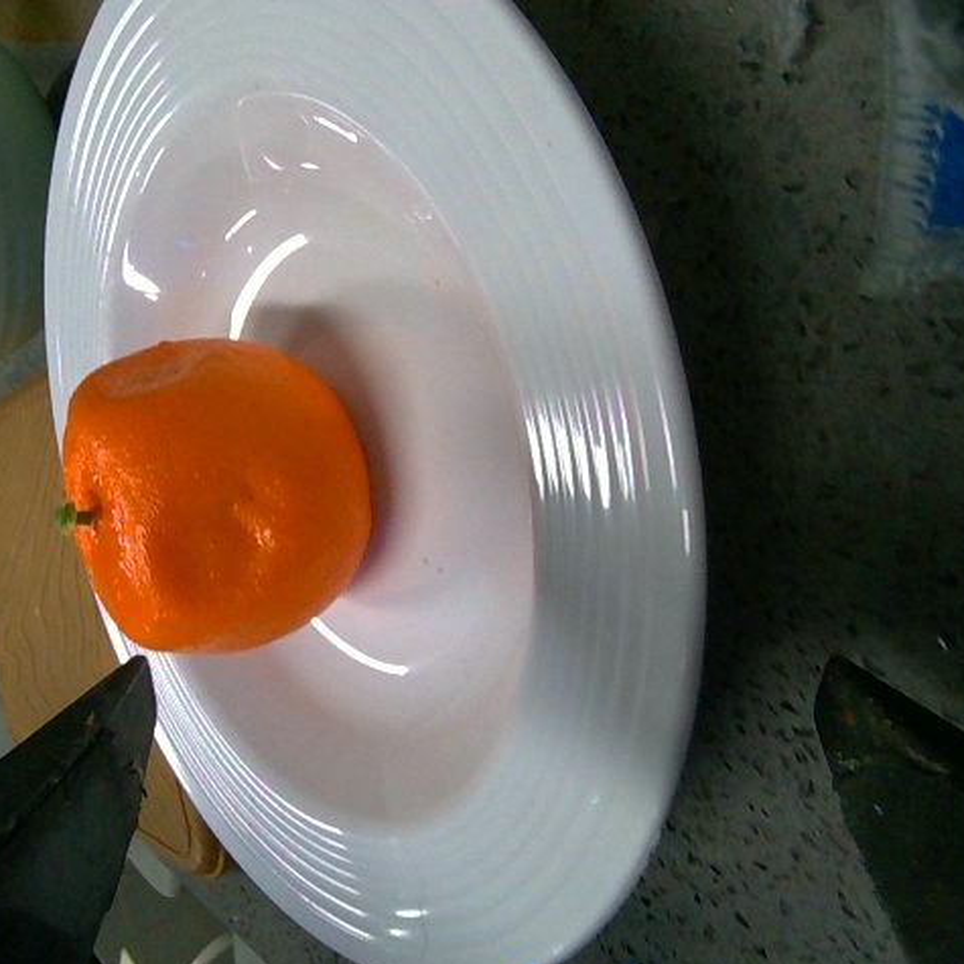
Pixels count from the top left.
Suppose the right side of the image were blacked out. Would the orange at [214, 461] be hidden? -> no
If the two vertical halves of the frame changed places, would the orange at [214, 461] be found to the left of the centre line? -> no
